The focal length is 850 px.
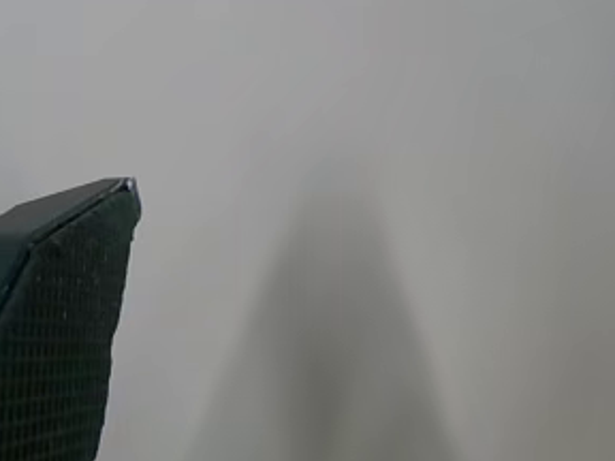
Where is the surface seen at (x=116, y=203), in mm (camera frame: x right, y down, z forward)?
(-21, -3, 95)

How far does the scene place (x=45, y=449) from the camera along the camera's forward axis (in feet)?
0.245

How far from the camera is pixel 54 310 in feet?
0.253

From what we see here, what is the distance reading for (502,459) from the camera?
0.459 ft

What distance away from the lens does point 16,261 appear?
7.2cm

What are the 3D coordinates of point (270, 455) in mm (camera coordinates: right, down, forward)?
(-6, 35, 135)

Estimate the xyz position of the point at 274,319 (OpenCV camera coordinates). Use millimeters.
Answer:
(-6, 15, 152)

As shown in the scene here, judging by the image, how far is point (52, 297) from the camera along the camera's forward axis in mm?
77

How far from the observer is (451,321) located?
0.516 ft

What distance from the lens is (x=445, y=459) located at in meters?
0.139

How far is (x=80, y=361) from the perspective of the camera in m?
0.083

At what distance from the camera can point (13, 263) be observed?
0.237ft
